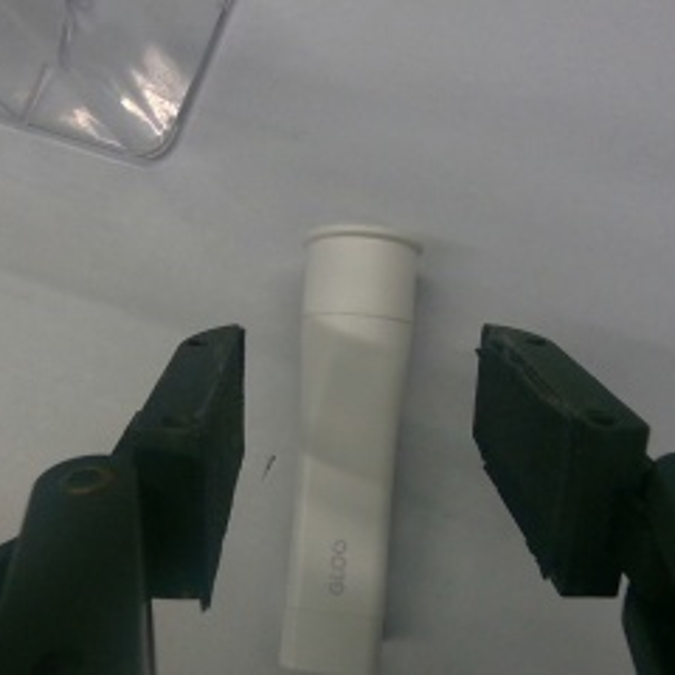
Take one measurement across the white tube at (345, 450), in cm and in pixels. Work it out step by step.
Real span: about 2.0 cm
Edges: (303, 447), (396, 454)
Apparent span = sqrt((396 - 303)^2 + (454 - 447)^2) = 93 px
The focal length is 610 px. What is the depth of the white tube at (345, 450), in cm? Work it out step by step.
Depth = focal length * real span / apparent span = 610 * 2.0 / 93 = 13.1 cm
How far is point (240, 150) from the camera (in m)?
0.159
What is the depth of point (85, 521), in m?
0.062
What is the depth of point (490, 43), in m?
0.153
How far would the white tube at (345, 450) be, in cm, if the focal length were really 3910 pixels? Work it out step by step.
Depth = focal length * real span / apparent span = 3910 * 2.0 / 93 = 84.1 cm
